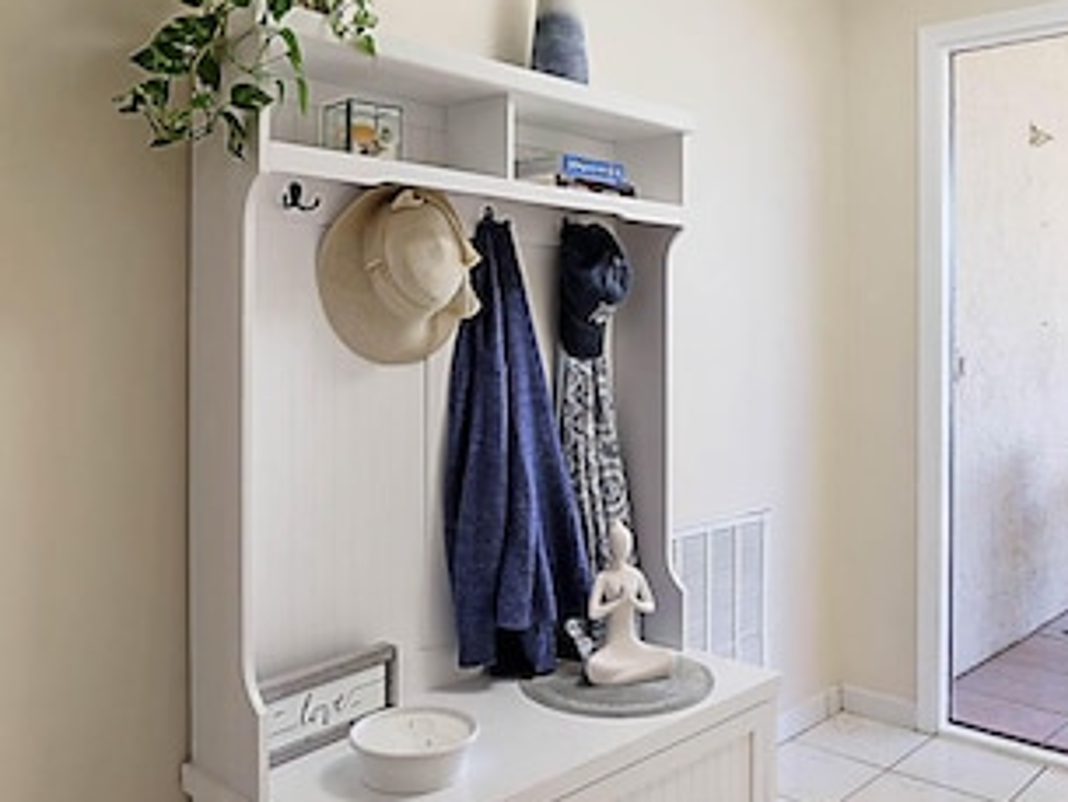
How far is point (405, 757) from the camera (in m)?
1.668
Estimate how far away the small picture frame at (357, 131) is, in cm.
185.3
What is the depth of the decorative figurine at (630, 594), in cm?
209.6
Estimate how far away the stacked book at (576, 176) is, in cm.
221.9
